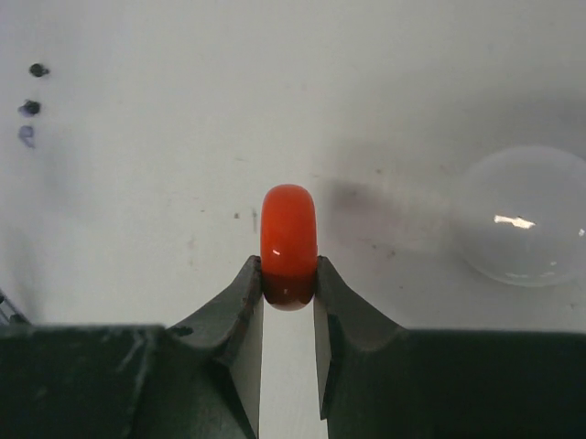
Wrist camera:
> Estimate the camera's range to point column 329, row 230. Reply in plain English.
Roughly 19 cm.
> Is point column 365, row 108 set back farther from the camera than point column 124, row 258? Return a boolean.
False
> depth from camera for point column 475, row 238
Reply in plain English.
14 cm.
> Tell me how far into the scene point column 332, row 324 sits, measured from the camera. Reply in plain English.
It's roughly 9 cm from the lens.
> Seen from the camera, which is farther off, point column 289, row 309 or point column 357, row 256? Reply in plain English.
Point column 357, row 256 sits farther back.
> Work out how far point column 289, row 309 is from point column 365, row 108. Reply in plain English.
I get 10 cm.
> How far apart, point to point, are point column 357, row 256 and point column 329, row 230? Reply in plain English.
Around 2 cm.
